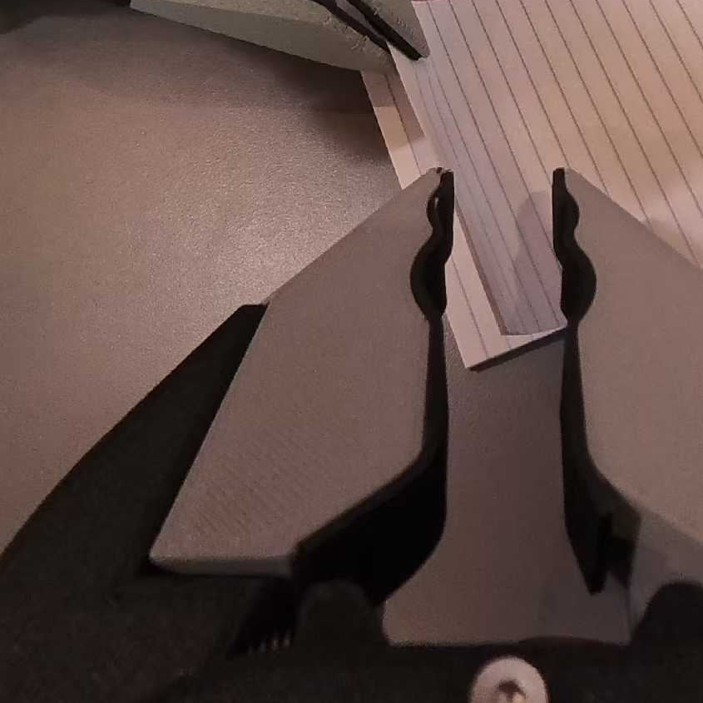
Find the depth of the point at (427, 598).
roughly 7.1 in
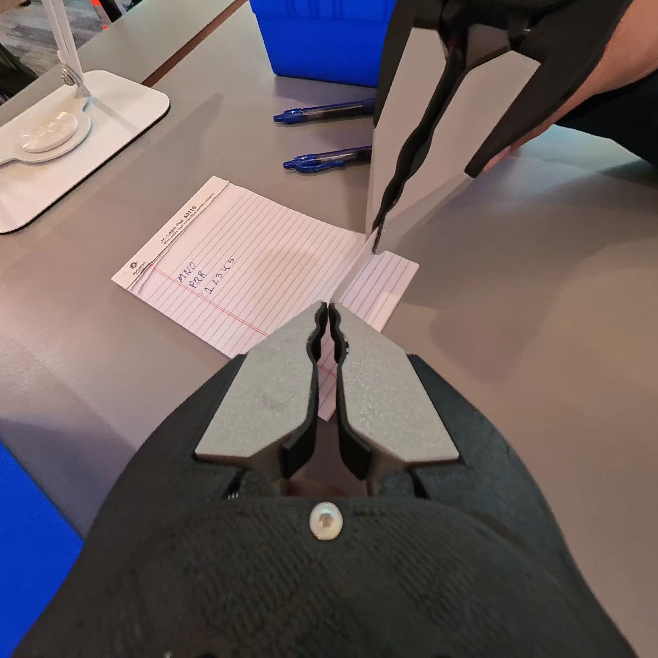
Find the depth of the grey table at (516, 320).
roughly 7.1 in
